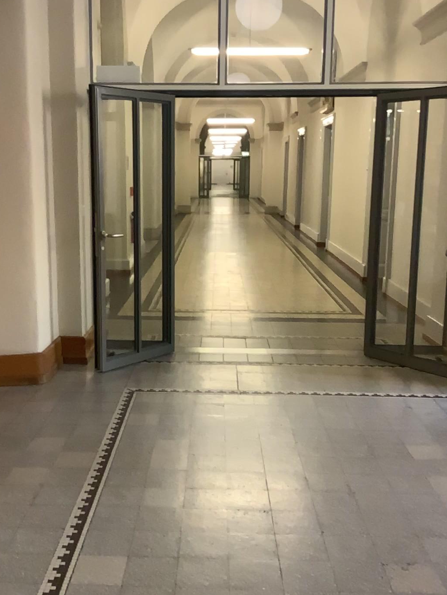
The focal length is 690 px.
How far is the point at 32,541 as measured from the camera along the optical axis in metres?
2.84

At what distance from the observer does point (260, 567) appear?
2.73 m

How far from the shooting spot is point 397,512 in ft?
10.5

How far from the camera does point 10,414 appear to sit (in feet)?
14.0

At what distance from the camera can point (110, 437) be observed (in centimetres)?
393

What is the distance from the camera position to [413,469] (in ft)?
11.9

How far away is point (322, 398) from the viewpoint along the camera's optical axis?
4662 mm

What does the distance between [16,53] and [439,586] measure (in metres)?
3.91

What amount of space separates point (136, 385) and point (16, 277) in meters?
1.13

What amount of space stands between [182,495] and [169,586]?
71cm

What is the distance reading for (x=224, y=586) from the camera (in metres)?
2.60

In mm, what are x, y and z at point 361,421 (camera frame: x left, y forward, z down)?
(-835, 4282, 748)

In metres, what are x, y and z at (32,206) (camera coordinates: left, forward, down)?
(1.34, 4.80, -0.64)

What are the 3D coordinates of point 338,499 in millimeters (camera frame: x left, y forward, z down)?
(-535, 3295, 939)

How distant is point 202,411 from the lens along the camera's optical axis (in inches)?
173
